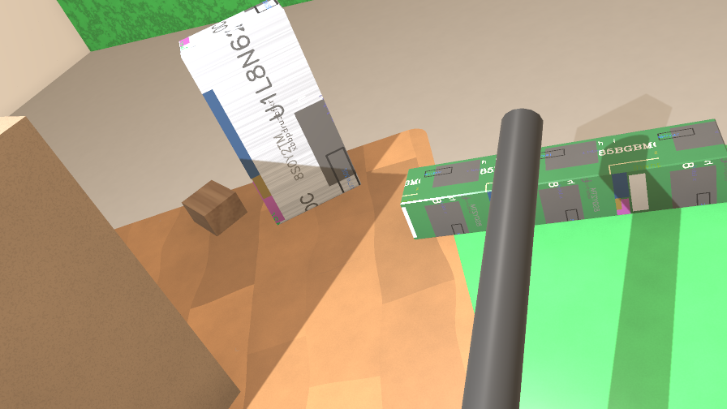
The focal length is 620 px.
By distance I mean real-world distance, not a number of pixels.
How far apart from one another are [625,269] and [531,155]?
124 mm

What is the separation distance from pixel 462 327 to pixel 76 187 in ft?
0.772

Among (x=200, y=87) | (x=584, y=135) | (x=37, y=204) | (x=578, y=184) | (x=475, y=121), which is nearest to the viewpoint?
(x=37, y=204)

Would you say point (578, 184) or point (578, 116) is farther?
point (578, 116)

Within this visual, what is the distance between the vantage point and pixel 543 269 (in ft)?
1.318

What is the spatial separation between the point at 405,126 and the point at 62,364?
74.37 inches

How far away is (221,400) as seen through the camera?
399 millimetres

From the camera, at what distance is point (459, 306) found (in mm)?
402

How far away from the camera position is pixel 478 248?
0.438 m

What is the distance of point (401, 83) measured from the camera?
240.5cm

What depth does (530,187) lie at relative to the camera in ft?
0.964

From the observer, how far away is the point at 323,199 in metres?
0.547

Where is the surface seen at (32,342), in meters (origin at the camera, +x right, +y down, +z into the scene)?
(-0.158, 0.066, 0.296)

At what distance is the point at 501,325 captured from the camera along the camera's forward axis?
250mm

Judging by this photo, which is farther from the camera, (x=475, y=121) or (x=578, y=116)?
(x=475, y=121)

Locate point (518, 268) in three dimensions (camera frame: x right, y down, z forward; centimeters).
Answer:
(6.7, 2.7, 26.7)

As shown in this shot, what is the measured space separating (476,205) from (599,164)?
0.277 ft
